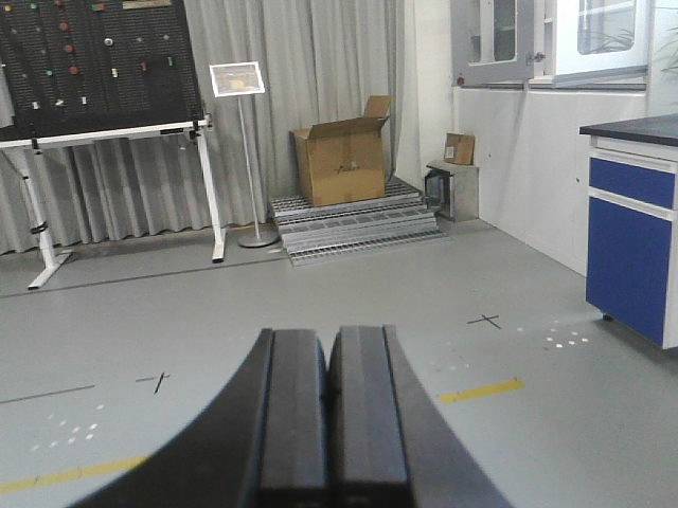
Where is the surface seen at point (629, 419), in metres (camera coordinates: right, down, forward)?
(0.864, 0.543, 1.502)

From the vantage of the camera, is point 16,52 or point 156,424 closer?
point 156,424

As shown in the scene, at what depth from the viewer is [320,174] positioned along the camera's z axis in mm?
3292

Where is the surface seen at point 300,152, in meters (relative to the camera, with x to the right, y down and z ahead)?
(-0.189, -0.534, 3.578)

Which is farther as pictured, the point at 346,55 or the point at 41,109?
the point at 346,55

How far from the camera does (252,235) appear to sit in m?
3.539

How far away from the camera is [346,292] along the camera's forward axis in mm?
2544

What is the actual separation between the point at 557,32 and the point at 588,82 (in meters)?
0.227

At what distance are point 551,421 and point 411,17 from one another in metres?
2.943

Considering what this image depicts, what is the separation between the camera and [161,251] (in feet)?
11.375

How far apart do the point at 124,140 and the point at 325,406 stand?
3.744 m

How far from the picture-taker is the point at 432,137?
3.849 meters

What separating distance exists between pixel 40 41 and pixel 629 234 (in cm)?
286.2

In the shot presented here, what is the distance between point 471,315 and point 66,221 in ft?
9.291

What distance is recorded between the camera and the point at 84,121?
286.1cm

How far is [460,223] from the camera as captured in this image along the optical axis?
3.447 m

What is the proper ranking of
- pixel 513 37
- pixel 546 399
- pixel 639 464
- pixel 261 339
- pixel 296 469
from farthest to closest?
pixel 513 37 > pixel 546 399 > pixel 639 464 > pixel 261 339 > pixel 296 469

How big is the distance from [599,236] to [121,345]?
1.952 m

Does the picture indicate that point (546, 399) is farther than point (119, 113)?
No

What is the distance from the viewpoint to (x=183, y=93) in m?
2.913

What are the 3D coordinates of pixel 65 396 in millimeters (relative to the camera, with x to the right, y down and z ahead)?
(-949, 600, 1894)

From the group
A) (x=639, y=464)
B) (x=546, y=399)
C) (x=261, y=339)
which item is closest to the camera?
(x=261, y=339)

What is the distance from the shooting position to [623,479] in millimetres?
1293
